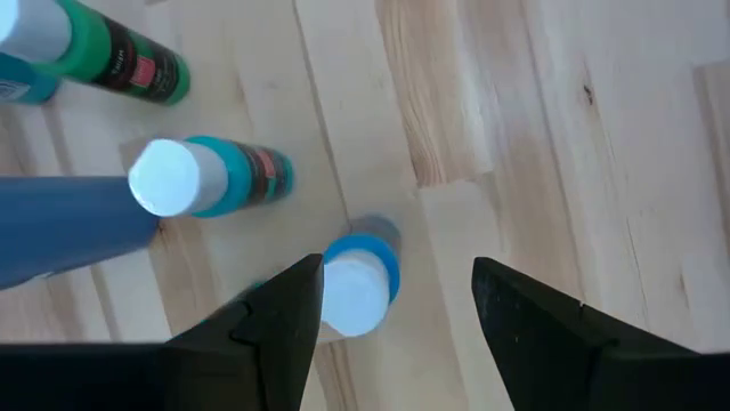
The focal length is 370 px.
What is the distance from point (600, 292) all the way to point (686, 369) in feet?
0.644

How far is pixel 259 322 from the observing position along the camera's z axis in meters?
0.065

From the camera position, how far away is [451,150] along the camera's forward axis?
213mm

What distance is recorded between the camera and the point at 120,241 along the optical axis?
0.205 m

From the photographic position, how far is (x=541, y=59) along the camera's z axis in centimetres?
20.3

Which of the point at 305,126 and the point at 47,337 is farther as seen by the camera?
the point at 47,337

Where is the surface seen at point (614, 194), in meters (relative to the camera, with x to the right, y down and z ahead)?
(0.139, -0.007, 0.206)

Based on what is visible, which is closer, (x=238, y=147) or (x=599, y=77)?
(x=238, y=147)

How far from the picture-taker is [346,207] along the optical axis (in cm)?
22.3

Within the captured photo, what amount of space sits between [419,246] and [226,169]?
4.74 inches

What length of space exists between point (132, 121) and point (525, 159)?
24.0 cm

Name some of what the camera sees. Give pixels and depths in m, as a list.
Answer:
- blue paint bottle (356, 285): 0.124 m

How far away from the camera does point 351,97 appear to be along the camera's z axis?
0.216 meters

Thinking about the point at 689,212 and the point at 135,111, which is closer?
the point at 689,212

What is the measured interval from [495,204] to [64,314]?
29.2 cm

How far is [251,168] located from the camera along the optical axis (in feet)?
0.534

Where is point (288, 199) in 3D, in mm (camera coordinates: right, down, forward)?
(-47, -5, 226)

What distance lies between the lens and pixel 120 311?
0.804 feet
